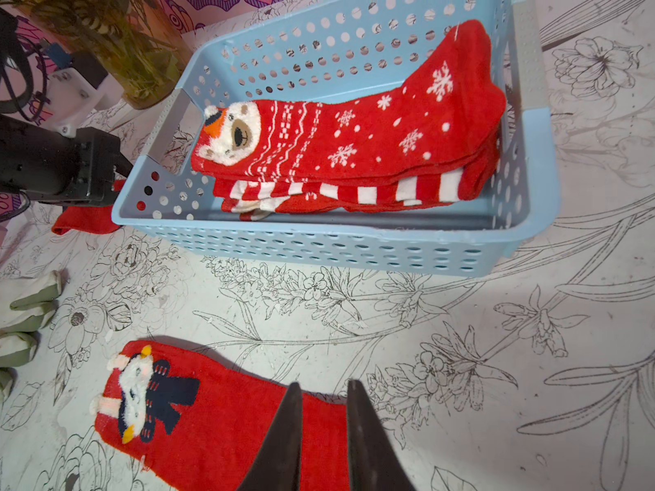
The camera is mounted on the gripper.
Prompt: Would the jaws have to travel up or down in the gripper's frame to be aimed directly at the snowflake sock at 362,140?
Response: up

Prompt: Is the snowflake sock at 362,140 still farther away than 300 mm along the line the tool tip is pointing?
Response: no

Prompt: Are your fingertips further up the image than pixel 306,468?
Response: yes

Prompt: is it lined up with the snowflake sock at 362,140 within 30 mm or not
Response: no

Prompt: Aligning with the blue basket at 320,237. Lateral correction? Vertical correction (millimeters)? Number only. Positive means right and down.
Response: (-3, -16)

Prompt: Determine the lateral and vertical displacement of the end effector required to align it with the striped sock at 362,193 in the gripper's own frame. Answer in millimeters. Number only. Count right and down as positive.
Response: (28, -25)

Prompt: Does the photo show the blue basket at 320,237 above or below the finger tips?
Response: above

